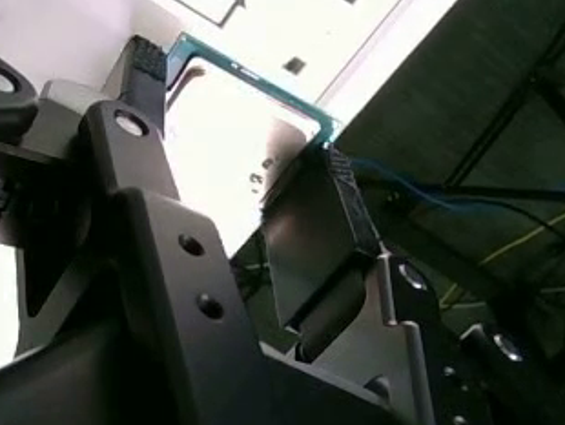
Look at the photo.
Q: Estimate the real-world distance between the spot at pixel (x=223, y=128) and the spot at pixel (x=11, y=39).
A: About 20.0 cm.
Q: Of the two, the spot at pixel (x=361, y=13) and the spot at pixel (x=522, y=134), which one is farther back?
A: The spot at pixel (x=522, y=134), it's more distant.
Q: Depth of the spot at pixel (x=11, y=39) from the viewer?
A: Looks like 31.0 cm.
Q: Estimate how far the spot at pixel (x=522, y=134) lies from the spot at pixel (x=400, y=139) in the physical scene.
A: The distance is about 21.5 cm.
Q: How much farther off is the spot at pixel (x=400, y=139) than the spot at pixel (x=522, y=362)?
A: I'd say 123.0 cm.
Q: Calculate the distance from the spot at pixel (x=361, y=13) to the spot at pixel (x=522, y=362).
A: That's roughly 23.6 cm.
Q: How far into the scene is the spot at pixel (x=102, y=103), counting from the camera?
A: Looks like 11.3 cm.
